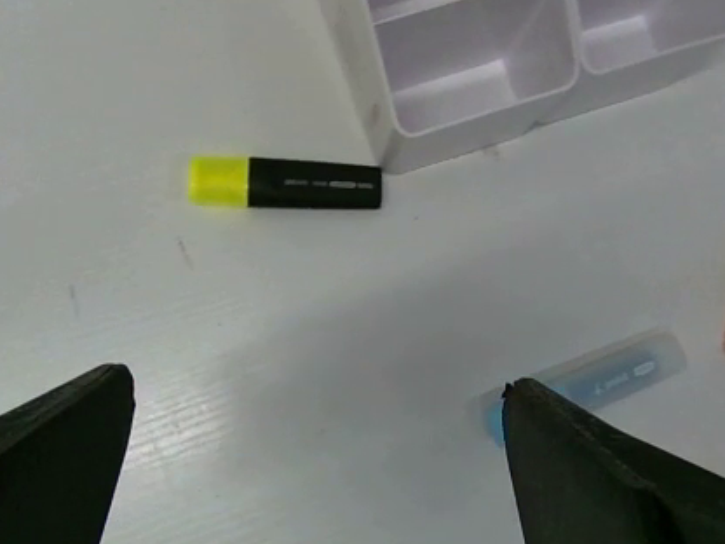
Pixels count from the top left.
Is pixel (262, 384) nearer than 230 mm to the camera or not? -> No.
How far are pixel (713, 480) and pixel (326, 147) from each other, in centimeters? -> 32.5 cm.
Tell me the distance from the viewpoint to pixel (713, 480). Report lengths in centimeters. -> 8.7 cm.
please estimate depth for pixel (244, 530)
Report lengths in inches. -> 14.0 in.
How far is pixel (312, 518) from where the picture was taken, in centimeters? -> 36.0 cm.
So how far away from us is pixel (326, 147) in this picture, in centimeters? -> 39.1 cm.
